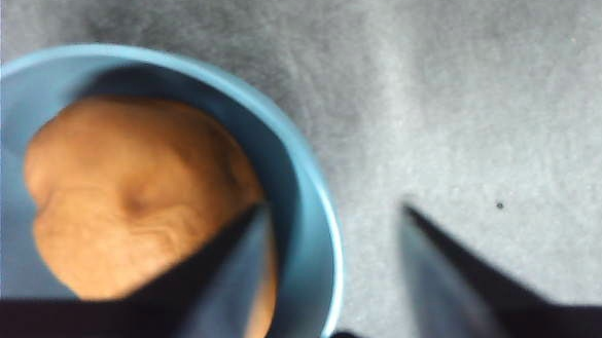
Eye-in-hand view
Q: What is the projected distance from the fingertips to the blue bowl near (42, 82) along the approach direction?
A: 0.010 m
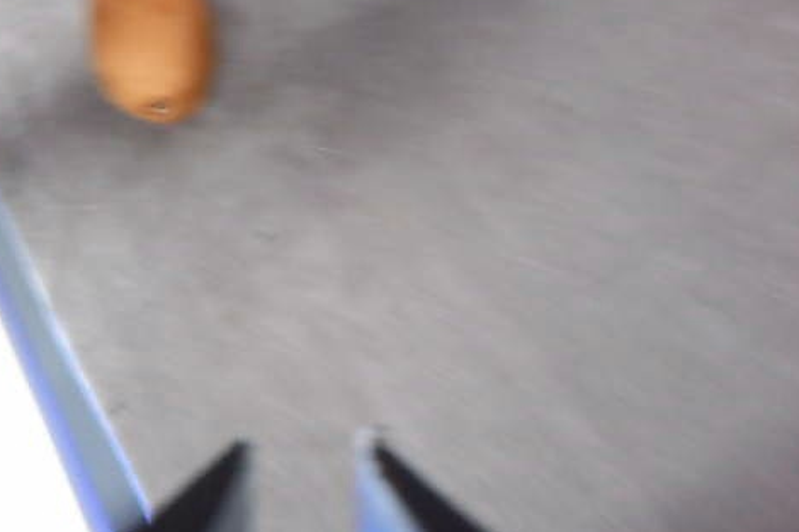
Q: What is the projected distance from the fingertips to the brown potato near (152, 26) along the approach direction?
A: 0.256 m
